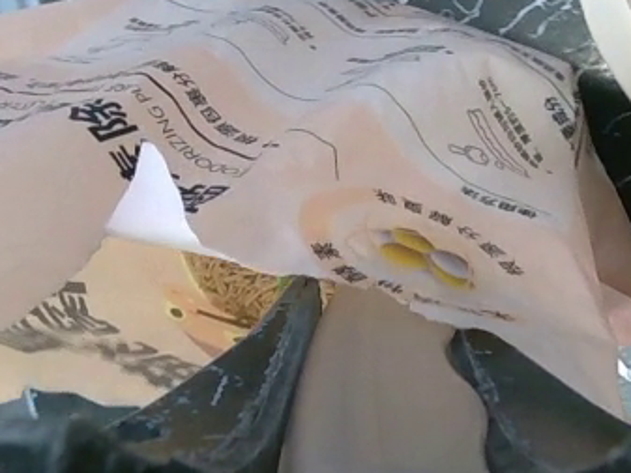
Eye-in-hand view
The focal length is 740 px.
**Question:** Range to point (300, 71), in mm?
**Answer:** Its depth is about 193 mm.

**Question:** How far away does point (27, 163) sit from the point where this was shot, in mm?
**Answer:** Depth: 138 mm.

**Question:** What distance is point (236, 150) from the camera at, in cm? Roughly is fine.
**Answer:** Point (236, 150) sits about 15 cm away.

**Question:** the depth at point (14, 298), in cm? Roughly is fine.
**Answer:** About 12 cm from the camera.

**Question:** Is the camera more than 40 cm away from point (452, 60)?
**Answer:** no

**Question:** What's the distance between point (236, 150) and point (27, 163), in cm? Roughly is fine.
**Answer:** 4 cm

